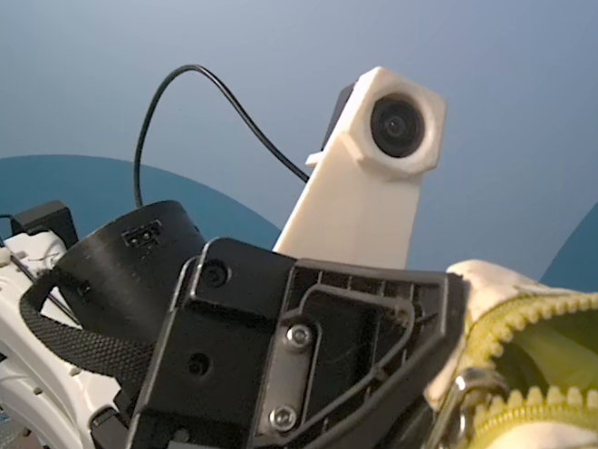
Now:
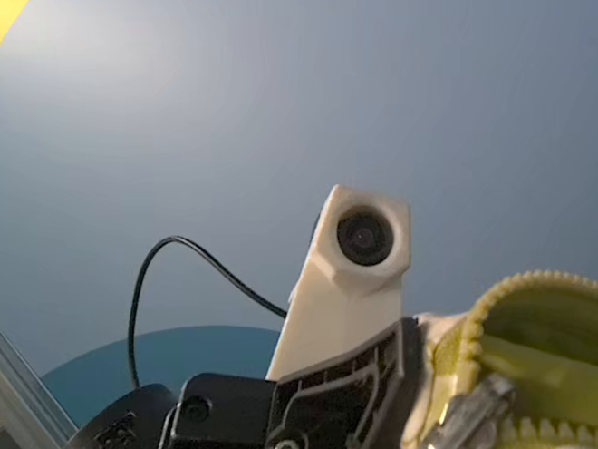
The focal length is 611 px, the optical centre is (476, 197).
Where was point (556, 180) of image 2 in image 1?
[518, 136]
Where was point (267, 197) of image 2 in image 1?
[244, 63]
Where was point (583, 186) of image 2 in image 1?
[540, 149]
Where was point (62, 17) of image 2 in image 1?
out of view
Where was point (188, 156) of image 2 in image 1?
out of view
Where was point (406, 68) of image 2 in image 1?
out of view
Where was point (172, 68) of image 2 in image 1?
out of view
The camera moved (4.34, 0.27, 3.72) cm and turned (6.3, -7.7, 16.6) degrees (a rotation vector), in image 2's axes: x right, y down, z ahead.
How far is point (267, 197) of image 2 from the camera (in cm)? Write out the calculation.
In image 1: (244, 63)
Lens distortion: small, but non-square pixels can throw off triangulation
Depth by eye ~ 61.5 cm
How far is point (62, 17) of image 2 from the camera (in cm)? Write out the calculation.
In image 1: out of view, so can't triangulate
Depth by eye ~ 58.9 cm
